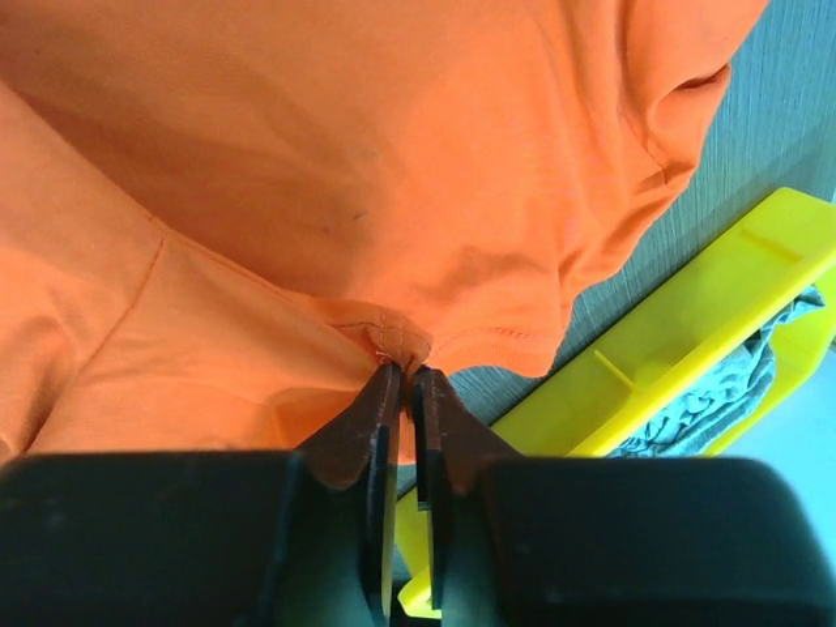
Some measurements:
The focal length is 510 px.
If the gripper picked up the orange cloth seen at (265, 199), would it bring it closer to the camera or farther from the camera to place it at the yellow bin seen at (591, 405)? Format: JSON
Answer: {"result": "farther"}
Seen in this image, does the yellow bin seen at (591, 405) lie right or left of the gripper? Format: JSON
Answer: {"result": "right"}
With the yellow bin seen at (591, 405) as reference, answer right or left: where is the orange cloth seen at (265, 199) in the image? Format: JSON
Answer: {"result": "left"}
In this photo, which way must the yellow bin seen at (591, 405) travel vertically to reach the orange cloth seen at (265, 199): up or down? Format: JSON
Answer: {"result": "up"}
